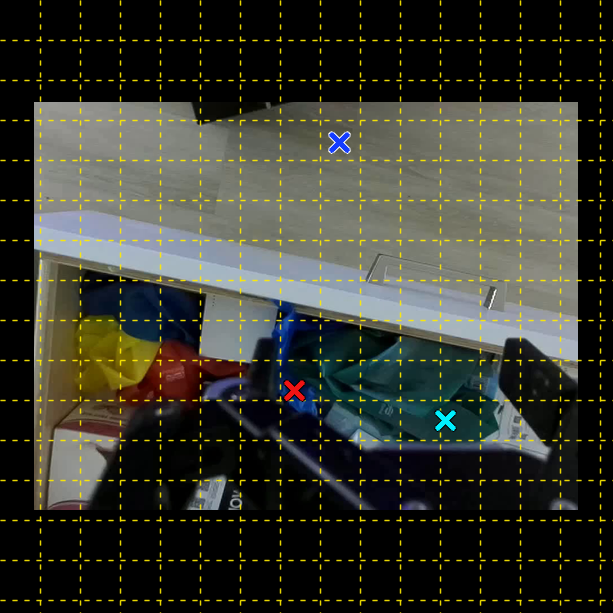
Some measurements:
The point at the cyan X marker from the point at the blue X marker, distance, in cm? It comes to 83.6 centimetres.
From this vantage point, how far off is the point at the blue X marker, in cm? About 106.1 centimetres.
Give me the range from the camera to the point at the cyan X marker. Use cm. Depth: 42.0 centimetres.
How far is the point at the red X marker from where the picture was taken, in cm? Roughly 41.5 centimetres.
